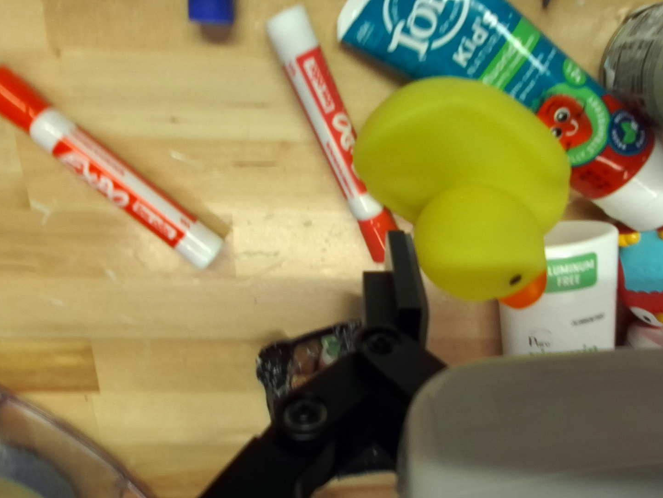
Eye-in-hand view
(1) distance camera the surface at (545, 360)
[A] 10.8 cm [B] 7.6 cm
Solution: [B] 7.6 cm
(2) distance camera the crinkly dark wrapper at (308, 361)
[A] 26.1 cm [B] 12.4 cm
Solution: [A] 26.1 cm
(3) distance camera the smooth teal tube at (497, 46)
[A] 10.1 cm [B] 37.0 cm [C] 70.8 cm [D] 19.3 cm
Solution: [D] 19.3 cm
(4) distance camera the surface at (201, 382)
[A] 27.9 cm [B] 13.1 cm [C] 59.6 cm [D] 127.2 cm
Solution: [A] 27.9 cm
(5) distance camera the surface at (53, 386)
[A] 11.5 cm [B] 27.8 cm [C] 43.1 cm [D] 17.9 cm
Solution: [B] 27.8 cm
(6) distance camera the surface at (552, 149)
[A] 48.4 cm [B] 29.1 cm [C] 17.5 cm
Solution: [C] 17.5 cm
